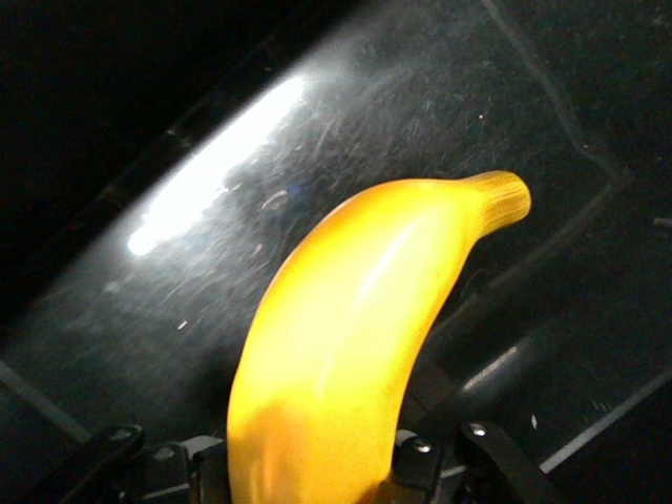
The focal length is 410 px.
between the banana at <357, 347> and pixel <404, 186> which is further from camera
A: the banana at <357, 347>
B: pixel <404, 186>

B

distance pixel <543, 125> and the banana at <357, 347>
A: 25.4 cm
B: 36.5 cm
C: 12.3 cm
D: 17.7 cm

C

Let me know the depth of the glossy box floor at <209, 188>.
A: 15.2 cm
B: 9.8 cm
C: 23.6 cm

A

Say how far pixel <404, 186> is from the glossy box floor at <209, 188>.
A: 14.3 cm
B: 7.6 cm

B

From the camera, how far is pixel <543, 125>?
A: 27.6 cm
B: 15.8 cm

B

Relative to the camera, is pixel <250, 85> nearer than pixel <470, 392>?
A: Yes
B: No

A

